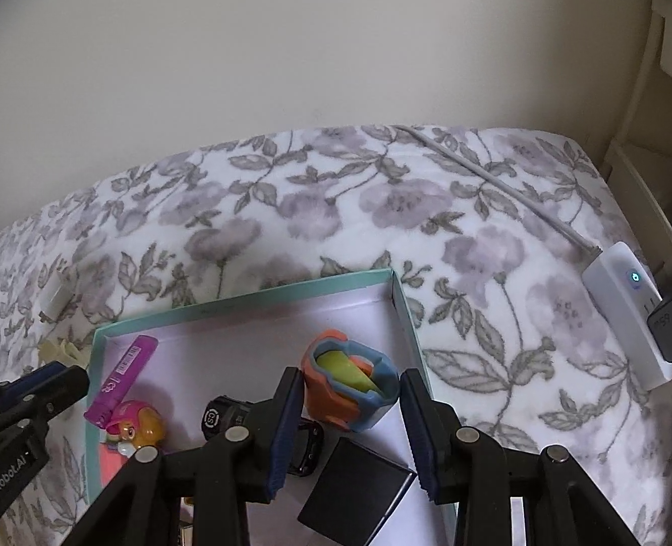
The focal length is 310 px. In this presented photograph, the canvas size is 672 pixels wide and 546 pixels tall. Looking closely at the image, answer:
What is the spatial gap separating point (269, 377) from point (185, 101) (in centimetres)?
33.9

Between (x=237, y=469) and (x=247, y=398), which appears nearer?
(x=237, y=469)

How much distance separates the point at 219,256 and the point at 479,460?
0.768 ft

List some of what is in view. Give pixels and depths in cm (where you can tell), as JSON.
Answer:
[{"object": "shallow teal-rimmed box", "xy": [242, 299], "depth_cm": 18.8}, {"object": "white power strip", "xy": [630, 312]}, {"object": "black toy car", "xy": [222, 416], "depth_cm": 15.3}, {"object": "black plug adapter", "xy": [358, 494], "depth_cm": 11.7}, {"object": "purple highlighter", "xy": [126, 373], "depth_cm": 17.2}, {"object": "toy pup", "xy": [138, 426], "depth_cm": 14.3}]

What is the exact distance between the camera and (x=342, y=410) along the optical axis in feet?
0.358

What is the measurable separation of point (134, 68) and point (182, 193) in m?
0.195

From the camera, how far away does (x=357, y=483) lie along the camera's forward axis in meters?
0.119

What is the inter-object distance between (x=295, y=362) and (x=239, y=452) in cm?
11.9

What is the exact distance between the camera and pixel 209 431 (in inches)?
5.91

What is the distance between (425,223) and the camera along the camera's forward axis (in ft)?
0.772

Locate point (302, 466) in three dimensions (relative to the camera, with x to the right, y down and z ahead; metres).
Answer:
(-0.018, 0.100, 0.138)

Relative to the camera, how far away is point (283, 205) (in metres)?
0.265

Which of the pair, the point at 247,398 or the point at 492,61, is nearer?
the point at 247,398

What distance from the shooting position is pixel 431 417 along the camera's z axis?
0.264 feet

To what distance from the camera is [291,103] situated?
1.051ft

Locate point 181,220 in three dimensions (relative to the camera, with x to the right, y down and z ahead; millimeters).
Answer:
(-152, -54, 278)

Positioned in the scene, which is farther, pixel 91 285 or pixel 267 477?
pixel 91 285

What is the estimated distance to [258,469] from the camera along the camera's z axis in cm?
6.4
